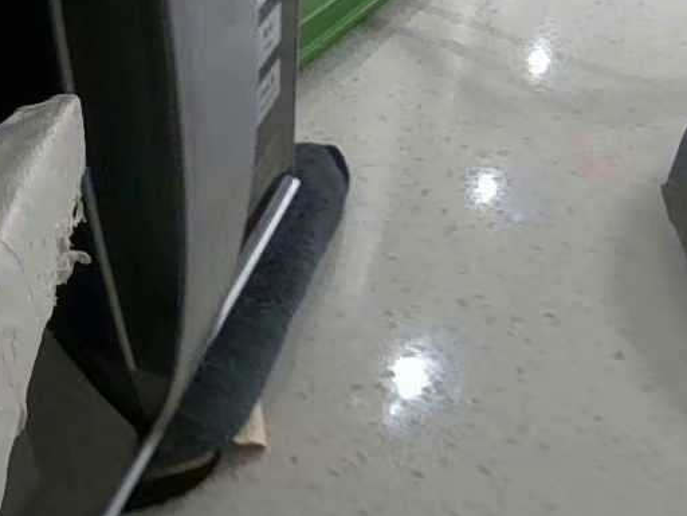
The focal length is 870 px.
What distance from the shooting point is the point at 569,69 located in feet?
1.46

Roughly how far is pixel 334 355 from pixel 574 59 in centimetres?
23.6

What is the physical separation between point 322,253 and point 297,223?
1.5 cm

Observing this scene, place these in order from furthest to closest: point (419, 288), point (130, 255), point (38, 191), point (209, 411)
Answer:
point (419, 288) > point (209, 411) > point (130, 255) > point (38, 191)

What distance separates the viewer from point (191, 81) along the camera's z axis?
14.3cm

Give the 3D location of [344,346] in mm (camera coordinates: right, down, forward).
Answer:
(0, 30, 310)

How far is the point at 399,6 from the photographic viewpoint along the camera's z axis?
1.587ft

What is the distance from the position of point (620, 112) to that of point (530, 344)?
161 millimetres

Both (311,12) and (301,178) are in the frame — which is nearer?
(301,178)

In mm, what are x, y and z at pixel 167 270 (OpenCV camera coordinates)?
(-35, 2, 172)

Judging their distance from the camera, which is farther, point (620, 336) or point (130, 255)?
point (620, 336)

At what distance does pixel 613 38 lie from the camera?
1.544 feet

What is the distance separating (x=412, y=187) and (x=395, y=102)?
6.3cm

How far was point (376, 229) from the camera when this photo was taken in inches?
13.94

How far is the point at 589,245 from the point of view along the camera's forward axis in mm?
355

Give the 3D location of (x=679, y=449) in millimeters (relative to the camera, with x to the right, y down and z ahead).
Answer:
(108, 61, 290)

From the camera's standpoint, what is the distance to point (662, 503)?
275 mm

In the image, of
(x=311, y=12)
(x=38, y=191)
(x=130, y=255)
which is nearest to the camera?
(x=38, y=191)

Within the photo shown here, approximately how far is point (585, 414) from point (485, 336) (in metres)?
0.04

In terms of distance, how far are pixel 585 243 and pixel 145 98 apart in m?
0.25

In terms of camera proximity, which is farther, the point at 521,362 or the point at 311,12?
the point at 311,12

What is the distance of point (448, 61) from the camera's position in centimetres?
44.7

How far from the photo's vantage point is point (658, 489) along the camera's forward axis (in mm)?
279
